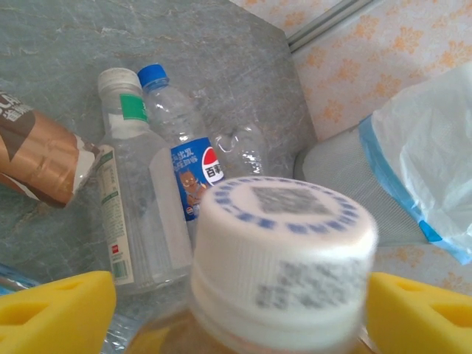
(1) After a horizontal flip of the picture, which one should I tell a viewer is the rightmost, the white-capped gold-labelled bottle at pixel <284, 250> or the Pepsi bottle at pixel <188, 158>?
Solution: The Pepsi bottle.
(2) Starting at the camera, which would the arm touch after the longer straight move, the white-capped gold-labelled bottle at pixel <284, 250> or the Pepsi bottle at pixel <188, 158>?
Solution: The Pepsi bottle.
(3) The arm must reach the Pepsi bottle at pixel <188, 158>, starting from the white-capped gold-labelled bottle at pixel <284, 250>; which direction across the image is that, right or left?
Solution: Left.
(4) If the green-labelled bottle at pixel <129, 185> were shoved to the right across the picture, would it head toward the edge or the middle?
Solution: The middle.
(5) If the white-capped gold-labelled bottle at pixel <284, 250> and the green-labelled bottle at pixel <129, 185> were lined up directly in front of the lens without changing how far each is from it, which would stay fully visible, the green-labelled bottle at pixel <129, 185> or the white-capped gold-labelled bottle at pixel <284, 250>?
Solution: The white-capped gold-labelled bottle.
